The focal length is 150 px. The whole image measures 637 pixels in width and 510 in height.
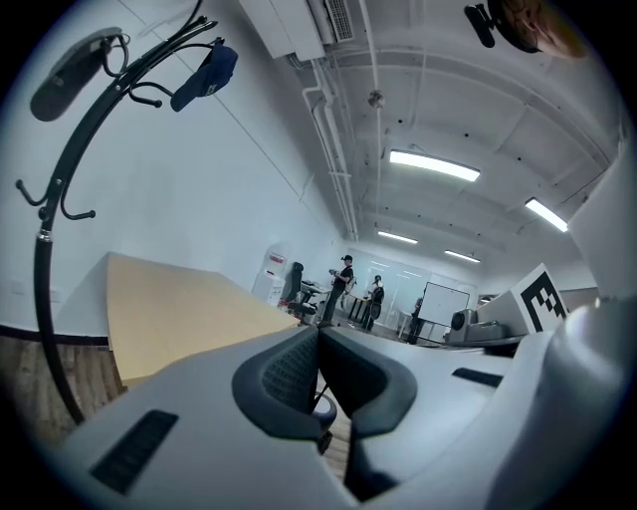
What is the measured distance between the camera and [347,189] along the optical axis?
9.481ft

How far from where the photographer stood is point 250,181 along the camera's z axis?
1520 millimetres

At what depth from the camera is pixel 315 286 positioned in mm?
3289

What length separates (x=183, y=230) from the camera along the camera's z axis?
103.1 cm

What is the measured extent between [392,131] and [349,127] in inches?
36.09

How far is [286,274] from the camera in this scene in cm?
275.0

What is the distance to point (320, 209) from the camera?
3284mm

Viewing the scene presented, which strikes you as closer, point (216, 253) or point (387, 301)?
point (216, 253)

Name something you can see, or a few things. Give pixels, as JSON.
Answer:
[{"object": "rack", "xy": [45, 260]}]

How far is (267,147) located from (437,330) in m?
5.425

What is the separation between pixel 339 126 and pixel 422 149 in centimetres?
168.2

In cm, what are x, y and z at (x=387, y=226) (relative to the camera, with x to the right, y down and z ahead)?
(244.2, -99.2, 496.4)

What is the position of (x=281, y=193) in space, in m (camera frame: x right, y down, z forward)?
(-0.522, -0.878, 2.048)

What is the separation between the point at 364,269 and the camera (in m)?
4.672

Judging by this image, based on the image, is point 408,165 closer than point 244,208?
No

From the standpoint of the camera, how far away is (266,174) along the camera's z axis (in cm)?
168.7

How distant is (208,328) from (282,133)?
2.202m

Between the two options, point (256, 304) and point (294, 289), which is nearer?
point (256, 304)
